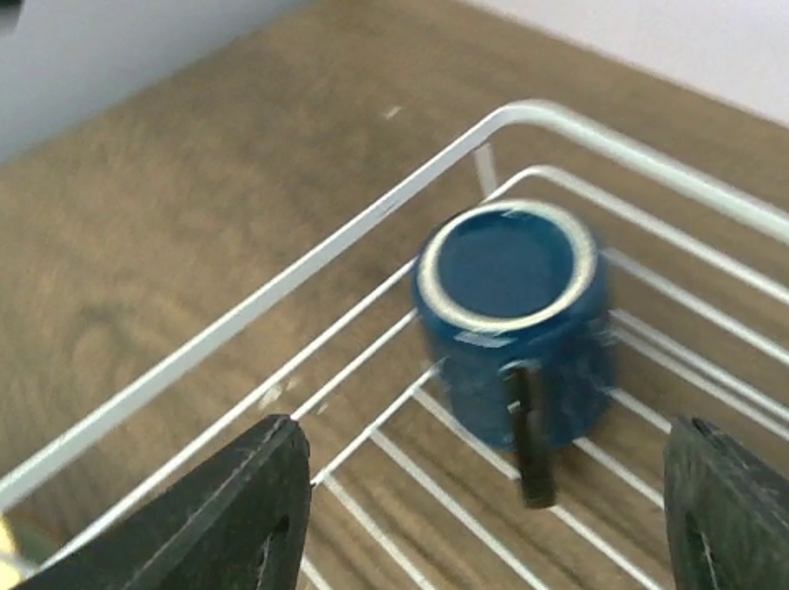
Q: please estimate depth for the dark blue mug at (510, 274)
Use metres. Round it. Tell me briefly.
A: 0.26 m, roughly.
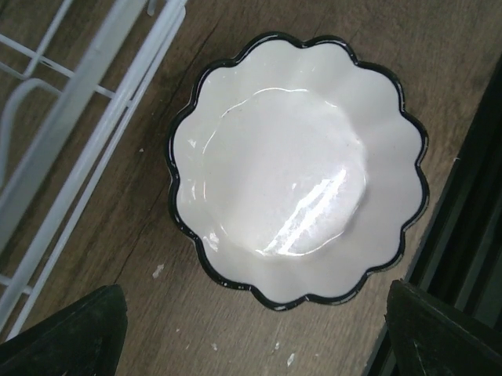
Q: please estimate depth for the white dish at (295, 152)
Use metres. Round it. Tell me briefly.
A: 0.19 m, roughly.
